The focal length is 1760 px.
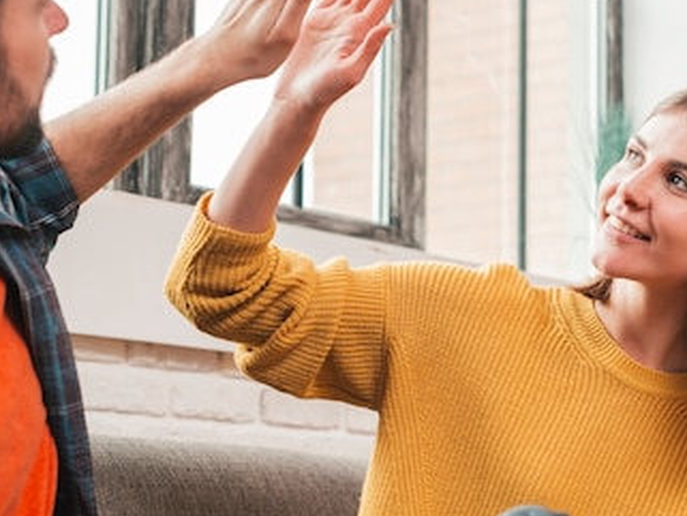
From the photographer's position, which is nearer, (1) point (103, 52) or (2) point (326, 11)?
(2) point (326, 11)

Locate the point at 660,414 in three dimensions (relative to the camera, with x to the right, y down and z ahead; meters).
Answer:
(0.35, 0.17, 1.97)

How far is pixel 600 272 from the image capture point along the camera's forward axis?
6.60 feet

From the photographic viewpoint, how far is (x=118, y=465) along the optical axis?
6.63 ft

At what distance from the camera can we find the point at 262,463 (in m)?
2.23

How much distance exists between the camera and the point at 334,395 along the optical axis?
1.93 m

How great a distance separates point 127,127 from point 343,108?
5.56 ft

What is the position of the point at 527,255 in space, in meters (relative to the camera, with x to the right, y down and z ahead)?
(0.39, 0.00, 3.76)

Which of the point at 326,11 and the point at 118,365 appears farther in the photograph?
the point at 118,365

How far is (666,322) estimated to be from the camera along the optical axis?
6.60 ft

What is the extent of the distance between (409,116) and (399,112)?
24mm

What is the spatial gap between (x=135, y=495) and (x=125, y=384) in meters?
0.54

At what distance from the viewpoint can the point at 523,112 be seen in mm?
3791

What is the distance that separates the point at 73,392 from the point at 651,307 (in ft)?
2.77

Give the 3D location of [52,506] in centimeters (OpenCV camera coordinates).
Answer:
(-23, 19, 136)

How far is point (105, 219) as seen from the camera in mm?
2528

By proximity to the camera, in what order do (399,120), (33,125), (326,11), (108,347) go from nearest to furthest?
(33,125) < (326,11) < (108,347) < (399,120)

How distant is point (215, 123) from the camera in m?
2.99

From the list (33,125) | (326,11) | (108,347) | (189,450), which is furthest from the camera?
(108,347)

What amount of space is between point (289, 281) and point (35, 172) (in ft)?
1.15

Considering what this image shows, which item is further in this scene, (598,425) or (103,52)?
(103,52)

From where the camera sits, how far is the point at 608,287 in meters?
2.05

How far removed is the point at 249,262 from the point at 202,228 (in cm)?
6
